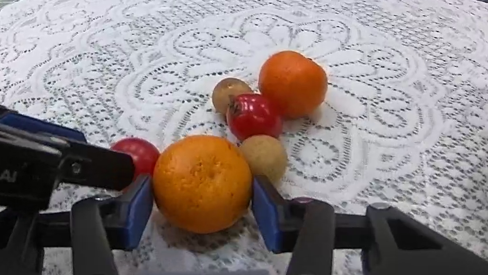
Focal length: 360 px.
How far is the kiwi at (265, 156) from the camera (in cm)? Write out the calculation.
Physical size ≈ 2.7 cm
Endpoints: (240, 144), (286, 167)
Size in pixels = √((286 − 240)² + (167 − 144)²) = 51 px
Distance = focal length × physical size ÷ size in pixels = 360 × 2.7 ÷ 51 = 19.1 cm
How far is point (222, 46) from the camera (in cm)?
31.8
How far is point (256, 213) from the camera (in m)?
0.133
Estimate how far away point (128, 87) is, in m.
0.279
